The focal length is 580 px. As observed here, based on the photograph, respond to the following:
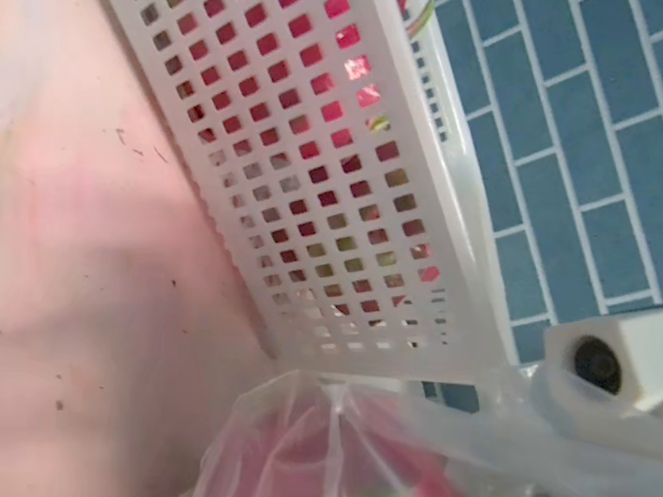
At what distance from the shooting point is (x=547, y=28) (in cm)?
72.7

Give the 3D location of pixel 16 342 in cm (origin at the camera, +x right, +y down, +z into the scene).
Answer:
(-8.9, 2.4, 14.9)

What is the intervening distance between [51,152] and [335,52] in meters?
0.11

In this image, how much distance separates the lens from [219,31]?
9.52 inches

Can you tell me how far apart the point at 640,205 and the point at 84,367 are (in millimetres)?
633

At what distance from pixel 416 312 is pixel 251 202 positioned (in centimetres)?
8.4

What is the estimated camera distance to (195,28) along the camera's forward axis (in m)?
0.24

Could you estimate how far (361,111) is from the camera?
0.24 m

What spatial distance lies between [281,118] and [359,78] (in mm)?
34

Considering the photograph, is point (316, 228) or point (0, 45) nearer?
point (0, 45)

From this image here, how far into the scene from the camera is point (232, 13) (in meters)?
0.23

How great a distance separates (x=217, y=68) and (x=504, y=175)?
528 mm

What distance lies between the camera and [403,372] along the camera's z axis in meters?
0.30

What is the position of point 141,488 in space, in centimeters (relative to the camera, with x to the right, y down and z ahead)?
(-6.3, 7.8, 18.5)

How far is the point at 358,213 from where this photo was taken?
262 millimetres

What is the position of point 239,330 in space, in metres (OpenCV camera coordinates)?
(-0.046, 0.039, 0.295)

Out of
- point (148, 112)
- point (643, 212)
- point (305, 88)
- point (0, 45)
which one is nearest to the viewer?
point (0, 45)

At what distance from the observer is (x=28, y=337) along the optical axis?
154mm

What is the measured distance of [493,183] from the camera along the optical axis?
2.414ft

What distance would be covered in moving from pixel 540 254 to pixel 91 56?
576mm

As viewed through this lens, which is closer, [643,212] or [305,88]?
[305,88]

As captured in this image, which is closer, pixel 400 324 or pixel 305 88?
pixel 305 88

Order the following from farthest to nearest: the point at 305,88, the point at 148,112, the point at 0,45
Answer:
the point at 148,112
the point at 305,88
the point at 0,45
